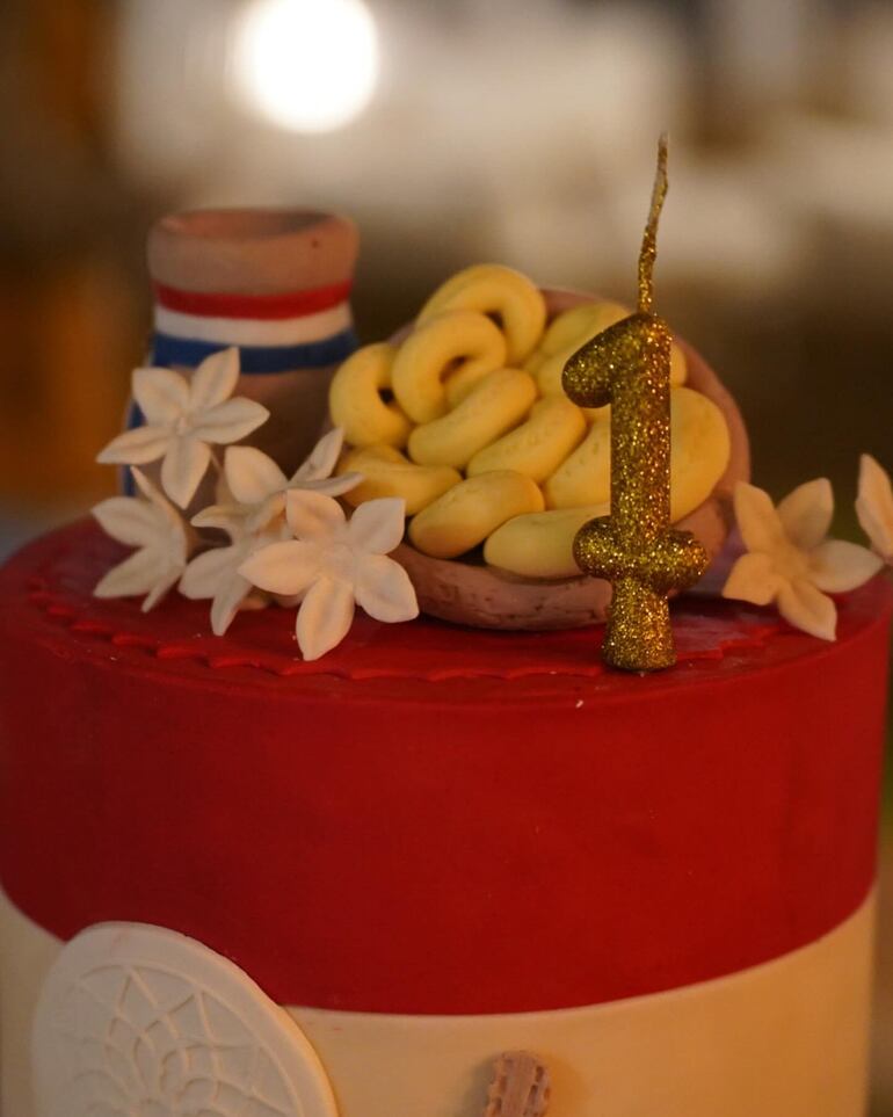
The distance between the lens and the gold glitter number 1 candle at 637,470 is 43 cm.
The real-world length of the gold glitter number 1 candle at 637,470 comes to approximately 8 cm.
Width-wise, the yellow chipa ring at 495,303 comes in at 2 cm.
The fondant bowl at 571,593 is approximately 6 cm in width.
